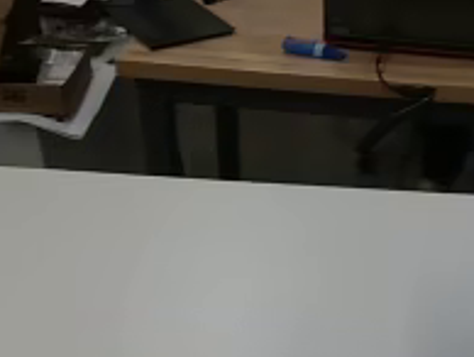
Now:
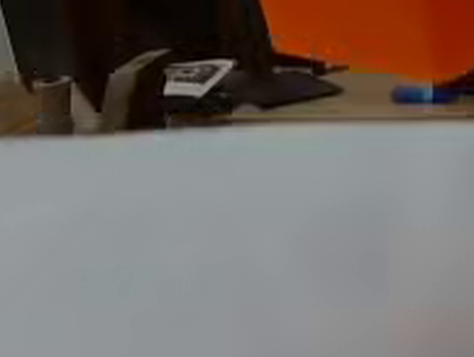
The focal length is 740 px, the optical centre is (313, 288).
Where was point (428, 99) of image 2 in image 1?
[318, 54]
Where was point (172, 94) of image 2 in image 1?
[50, 1]
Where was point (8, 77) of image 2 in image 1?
out of view
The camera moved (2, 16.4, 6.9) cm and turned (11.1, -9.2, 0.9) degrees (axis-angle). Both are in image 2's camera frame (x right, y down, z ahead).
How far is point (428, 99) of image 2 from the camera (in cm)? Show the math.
Same point in image 1: (318, 54)
Lens distortion: small
Without the rotation = (318, 54) rotated by (-11.1, 9.2, -0.9) degrees = (433, 202)
Shift in y = 202 − 99 = 103 px
Pixels from centre = 202 − 288 = -86 px
Depth = (focal length × move down − pixels from centre × move ahead) ÷ shift = (740 × 16.4 − (-86) × 6.9) ÷ 103 = (12136 − (-593.4)) ÷ 103 = 12729.4 ÷ 103 = 123.6 cm
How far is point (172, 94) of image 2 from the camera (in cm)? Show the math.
Same point in image 1: (50, 1)
Lens distortion: small
Without the rotation = (50, 1) rotated by (-11.1, 9.2, -0.9) degrees = (185, 167)
Shift in y = 167 − 94 = 73 px
Pixels from centre = 167 − 288 = -121 px
Depth = (focal length × move down − pixels from centre × move ahead) ÷ shift = (740 × 16.4 − (-121) × 6.9) ÷ 73 = (12136 − (-834.9)) ÷ 73 = 12970.9 ÷ 73 = 177.7 cm
